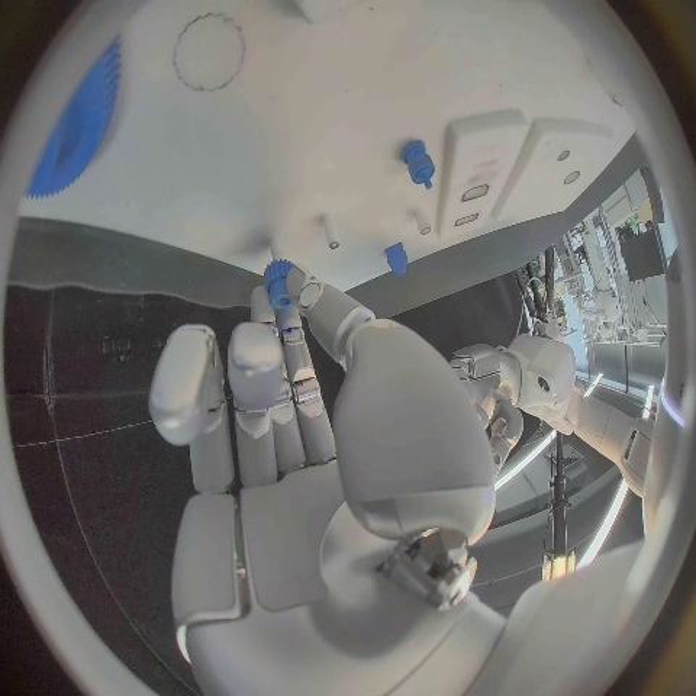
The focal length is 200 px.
depth of pixel (477, 260)
Answer: The estimated depth of pixel (477, 260) from the camera is 0.302 metres.
pixel (357, 274) further from lens than pixel (266, 208)
Answer: yep
Do you think pixel (235, 210) or pixel (473, 200) is closer to the camera?
Answer: Depth-wise, of pixel (235, 210) and pixel (473, 200), the nearer is pixel (235, 210).
How far away does pixel (247, 237) sit from the point where this was shot?
Answer: Seen from the camera, pixel (247, 237) lies at a depth of 0.116 metres.
How far off is pixel (218, 203) from whoever took this picture?
Answer: Seen from the camera, pixel (218, 203) lies at a depth of 0.081 metres.
